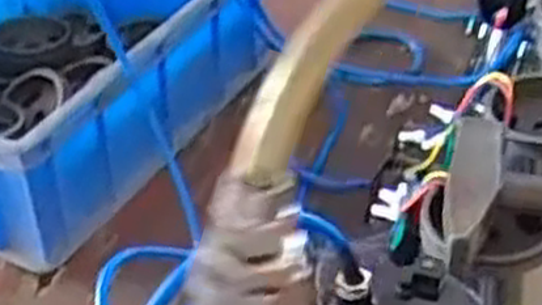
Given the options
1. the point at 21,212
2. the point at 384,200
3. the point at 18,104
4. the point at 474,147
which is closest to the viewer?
the point at 474,147

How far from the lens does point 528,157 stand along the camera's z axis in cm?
72.9

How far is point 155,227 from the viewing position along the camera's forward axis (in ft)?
3.109

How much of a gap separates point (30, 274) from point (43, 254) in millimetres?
21

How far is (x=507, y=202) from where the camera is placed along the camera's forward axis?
0.670m

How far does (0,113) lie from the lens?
1018 mm

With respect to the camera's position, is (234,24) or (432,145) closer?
(432,145)

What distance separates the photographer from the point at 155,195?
37.43 inches

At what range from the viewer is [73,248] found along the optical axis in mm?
921

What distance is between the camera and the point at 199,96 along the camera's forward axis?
1.080 metres

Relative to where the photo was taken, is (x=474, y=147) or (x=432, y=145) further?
(x=432, y=145)

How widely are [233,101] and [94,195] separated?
0.236 meters

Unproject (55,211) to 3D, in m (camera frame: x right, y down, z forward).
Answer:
(-0.190, 0.052, 0.904)

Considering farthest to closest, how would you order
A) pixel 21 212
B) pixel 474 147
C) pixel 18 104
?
pixel 18 104 > pixel 21 212 > pixel 474 147

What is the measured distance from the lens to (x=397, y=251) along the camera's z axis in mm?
732

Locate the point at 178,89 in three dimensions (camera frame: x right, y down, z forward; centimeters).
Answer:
(-9.7, -6.6, 106.1)

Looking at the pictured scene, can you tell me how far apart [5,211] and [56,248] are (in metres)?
0.056

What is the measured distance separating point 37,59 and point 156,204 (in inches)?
11.01

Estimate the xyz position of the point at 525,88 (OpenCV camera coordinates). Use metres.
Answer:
(0.201, -0.051, 0.795)

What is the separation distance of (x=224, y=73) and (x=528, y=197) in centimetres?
48.9

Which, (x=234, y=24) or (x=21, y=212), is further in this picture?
(x=234, y=24)

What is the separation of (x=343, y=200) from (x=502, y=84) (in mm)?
228

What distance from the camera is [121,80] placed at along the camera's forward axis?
2.958ft
